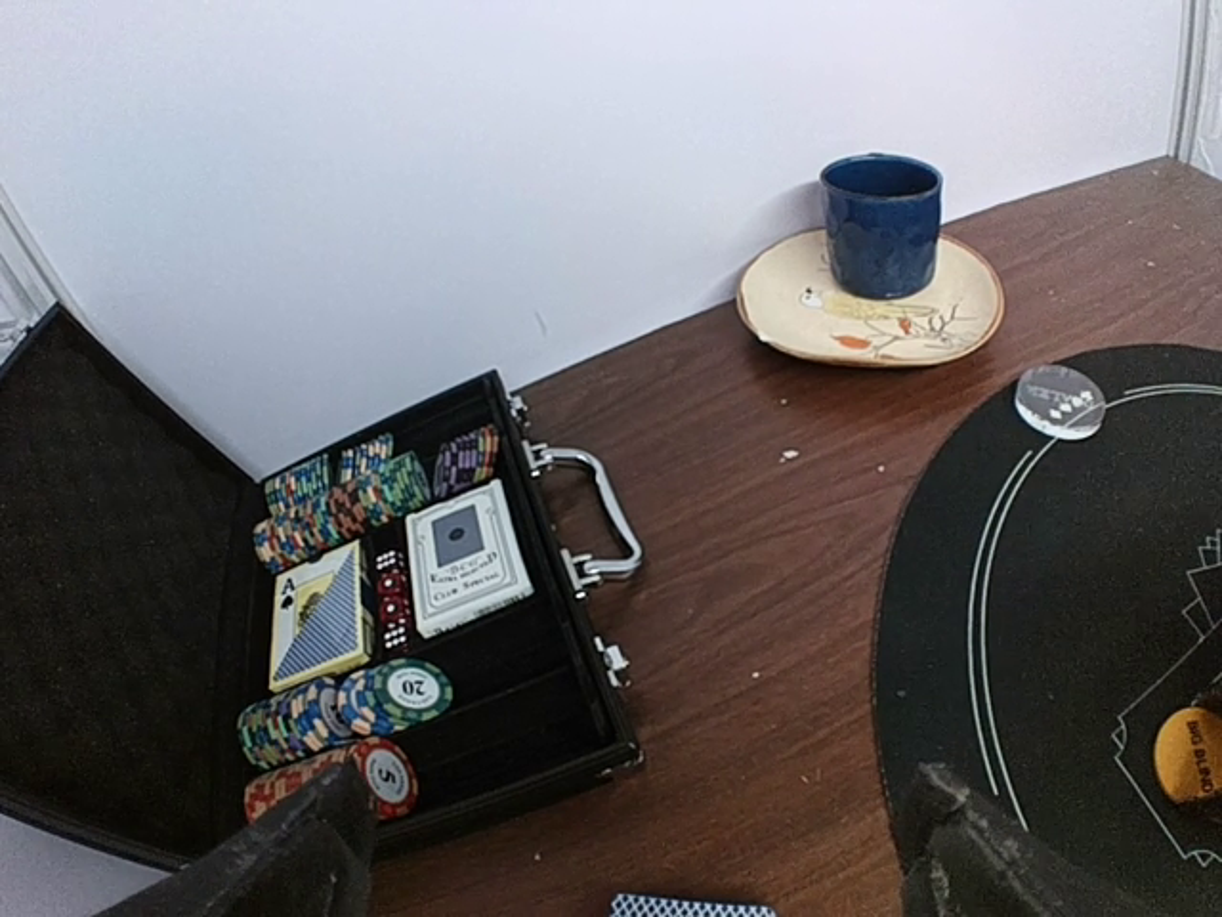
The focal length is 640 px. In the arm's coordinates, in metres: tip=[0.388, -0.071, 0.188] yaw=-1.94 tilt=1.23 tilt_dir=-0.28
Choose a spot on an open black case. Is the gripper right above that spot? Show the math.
Open black case: pixel (575, 734)
Where the gripper would land: below the picture
Gap right in the picture ≈ -0.068 m
Gap up in the picture ≈ 0.086 m
Picture right, in the arm's axes = (cos(yaw), sin(yaw)) = (cos(-1.94), sin(-1.94)) = (-0.361, -0.933)
Picture up, in the arm's axes = (-sin(yaw), cos(yaw)) = (0.933, -0.361)
Move = gap right × picture right + gap up × picture up = -0.068 × (-0.361, -0.933) + 0.086 × (0.933, -0.361) = (0.105, 0.032) m
Goal = tip + move = (0.388, -0.071) + (0.105, 0.032) = (0.493, -0.039) m
Distance to move = √(0.105² + 0.032²) = 0.110 m
Lined up (within 0.02 m)? 0.110 ≥ 0.02, so no
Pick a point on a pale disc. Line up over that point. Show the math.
Pale disc: pixel (1060, 400)
Where the gripper would land: below the picture
Gap right in the picture ≈ 0.233 m
Gap up in the picture ≈ 0.247 m
Picture right, in the arm's axes = (cos(yaw), sin(yaw)) = (cos(-1.94), sin(-1.94)) = (-0.361, -0.933)
Picture up, in the arm's axes = (-sin(yaw), cos(yaw)) = (0.933, -0.361)
Move = gap right × picture right + gap up × picture up = 0.233 × (-0.361, -0.933) + 0.247 × (0.933, -0.361) = (0.146, -0.307) m
Goal = tip + move = (0.388, -0.071) + (0.146, -0.307) = (0.534, -0.378) m
Distance to move = √(0.146² + (-0.307)²) = 0.340 m
Lined up before the move (within 0.02 m)? 0.340 ≥ 0.02, so no
